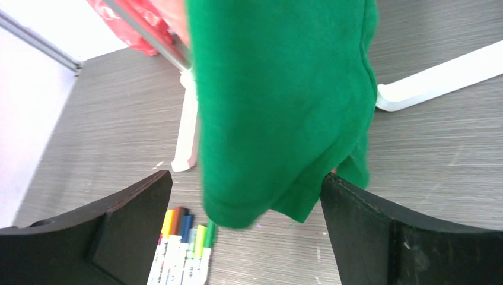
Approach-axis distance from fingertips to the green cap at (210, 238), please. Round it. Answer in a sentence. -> The forward offset of the green cap at (210, 238) from the gripper's fingertips along the gripper's pointing direction is 2 in.
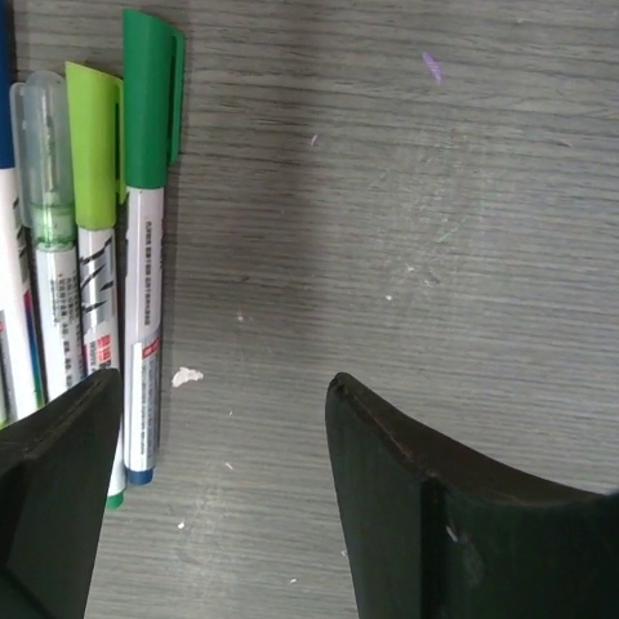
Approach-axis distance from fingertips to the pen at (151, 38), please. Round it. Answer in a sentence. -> The forward offset of the pen at (151, 38) from the gripper's fingertips along the gripper's pointing direction is 2 in.
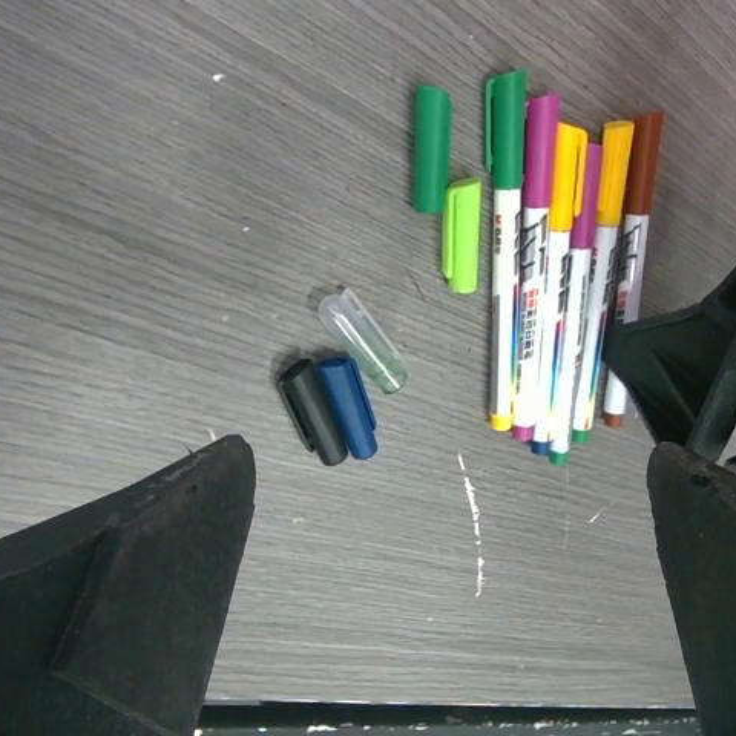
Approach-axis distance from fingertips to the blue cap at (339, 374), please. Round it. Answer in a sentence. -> The forward offset of the blue cap at (339, 374) from the gripper's fingertips along the gripper's pointing direction is 3 in.
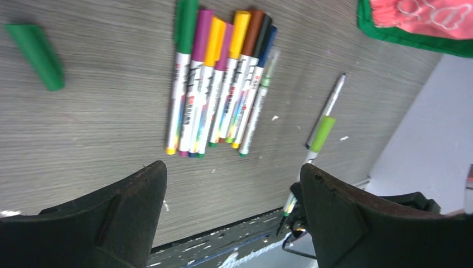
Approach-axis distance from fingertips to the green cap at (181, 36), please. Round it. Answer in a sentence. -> The forward offset of the green cap at (181, 36) from the gripper's fingertips along the gripper's pointing direction is 4 in.
